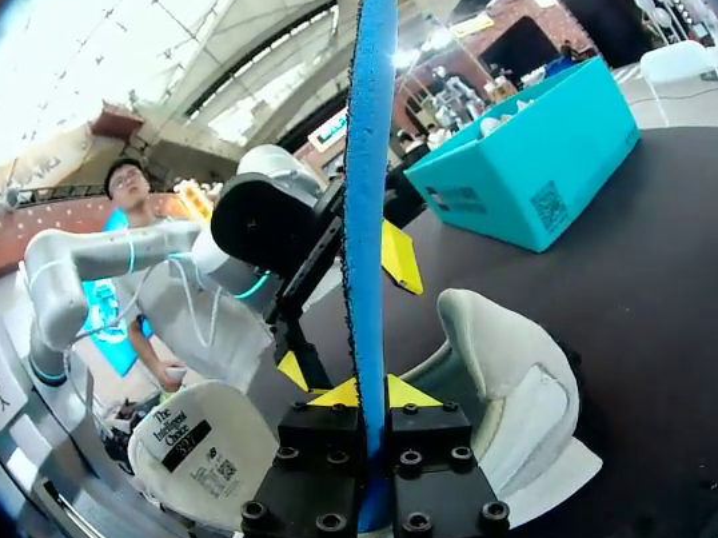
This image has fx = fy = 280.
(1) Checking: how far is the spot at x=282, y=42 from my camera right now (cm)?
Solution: 449.2 cm
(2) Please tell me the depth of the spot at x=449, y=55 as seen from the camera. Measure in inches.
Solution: 184.1 in
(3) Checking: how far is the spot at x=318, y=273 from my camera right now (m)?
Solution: 0.216 m
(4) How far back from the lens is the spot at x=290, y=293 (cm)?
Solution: 22.1 cm
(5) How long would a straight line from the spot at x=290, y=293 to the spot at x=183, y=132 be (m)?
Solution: 6.709 m
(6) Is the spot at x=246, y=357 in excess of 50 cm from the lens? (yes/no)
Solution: yes
